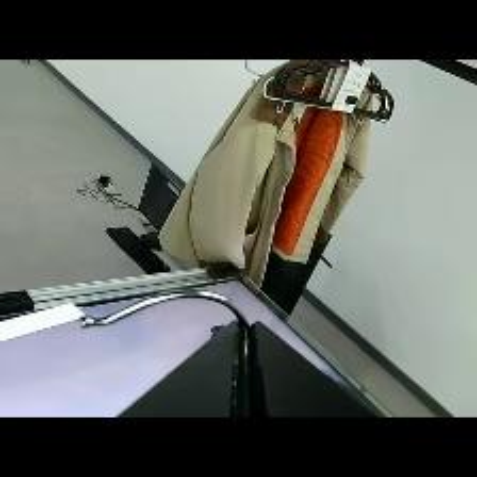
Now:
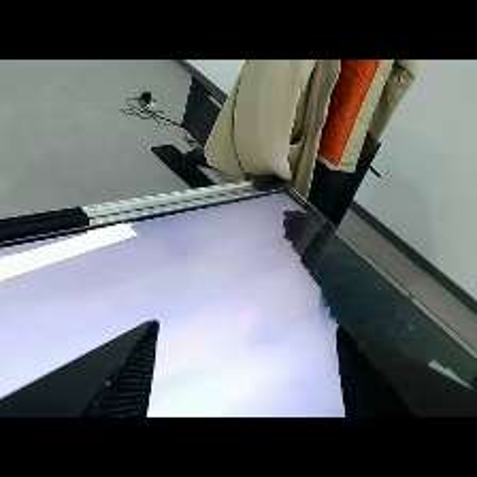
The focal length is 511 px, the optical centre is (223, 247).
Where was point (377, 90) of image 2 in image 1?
[329, 187]
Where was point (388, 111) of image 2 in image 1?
[339, 206]
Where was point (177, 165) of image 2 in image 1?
[131, 247]
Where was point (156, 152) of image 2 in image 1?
[111, 233]
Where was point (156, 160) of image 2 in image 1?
[111, 242]
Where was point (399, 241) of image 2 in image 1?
[349, 332]
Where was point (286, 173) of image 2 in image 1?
[241, 262]
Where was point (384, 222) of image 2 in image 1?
[335, 312]
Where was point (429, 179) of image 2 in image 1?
[377, 272]
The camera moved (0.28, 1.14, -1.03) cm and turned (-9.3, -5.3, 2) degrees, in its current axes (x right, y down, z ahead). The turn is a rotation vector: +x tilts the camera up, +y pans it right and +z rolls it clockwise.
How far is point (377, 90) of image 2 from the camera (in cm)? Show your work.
Same point in image 1: (329, 187)
Lens distortion: small
Without the rotation = (329, 187) rotated by (9.3, 5.3, -2) degrees = (380, 93)
Shift in x = 380 - 377 = 3 px, too small to triangulate
Depth by eye ≈ 128.8 cm
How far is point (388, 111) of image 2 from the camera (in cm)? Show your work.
Same point in image 1: (339, 206)
Lens distortion: small
Without the rotation = (339, 206) rotated by (9.3, 5.3, -2) degrees = (391, 113)
Shift in x = 391 - 388 = 3 px, too small to triangulate
Depth by eye ≈ 140.5 cm
